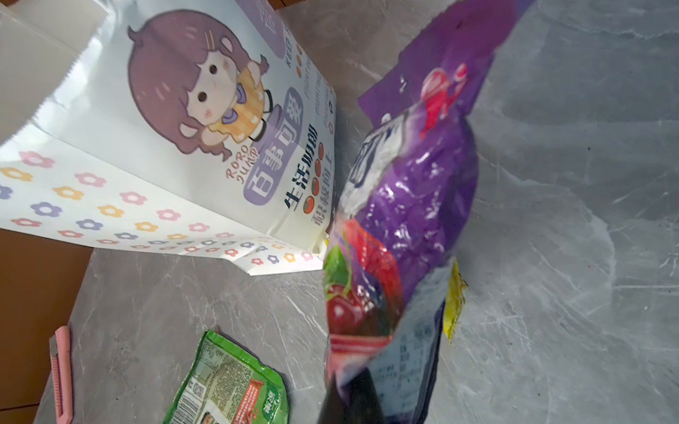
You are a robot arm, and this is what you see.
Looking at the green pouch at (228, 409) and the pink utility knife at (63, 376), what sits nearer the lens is the green pouch.
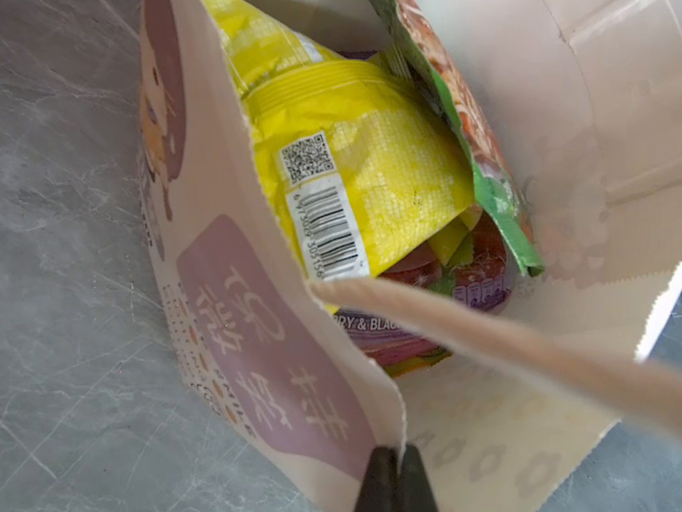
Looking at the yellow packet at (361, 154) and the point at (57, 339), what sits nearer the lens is the yellow packet at (361, 154).
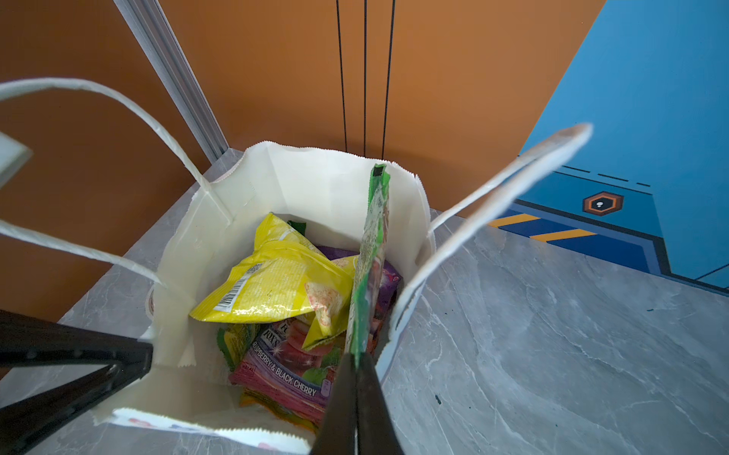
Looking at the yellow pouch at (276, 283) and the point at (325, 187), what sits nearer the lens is the yellow pouch at (276, 283).
